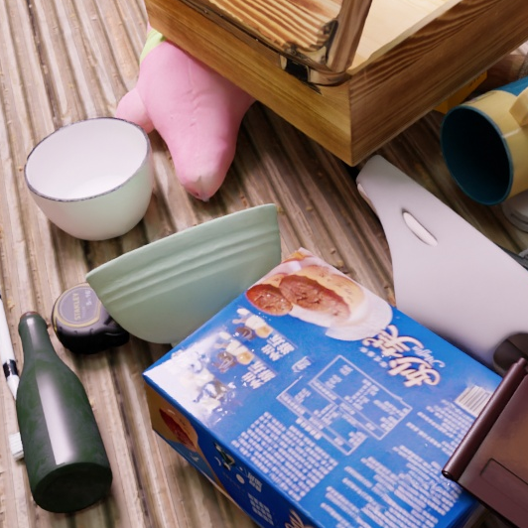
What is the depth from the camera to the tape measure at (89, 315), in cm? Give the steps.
Opposite edges: (67, 290), (114, 347)
Physical size across the view ≈ 5.9 cm
Size in the image = √((114 - 67)² + (347 - 290)²) = 74 px
Focal length ≈ 910 px
Depth = focal length · physical size / size in the image = 910 · 5.9 / 74 = 72.6 cm
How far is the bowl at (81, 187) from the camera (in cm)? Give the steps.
Opposite edges: (24, 177), (154, 177)
Physical size across the view ≈ 11.7 cm
Size in the image = 154 - 24 = 130 px
Depth = focal length · physical size / size in the image = 910 · 11.7 / 130 = 81.9 cm
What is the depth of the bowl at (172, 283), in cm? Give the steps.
Opposite edges: (109, 315), (280, 234)
Physical size across the view ≈ 14.1 cm
Size in the image = √((280 - 109)² + (315 - 234)²) = 189 px
Depth = focal length · physical size / size in the image = 910 · 14.1 / 189 = 67.9 cm
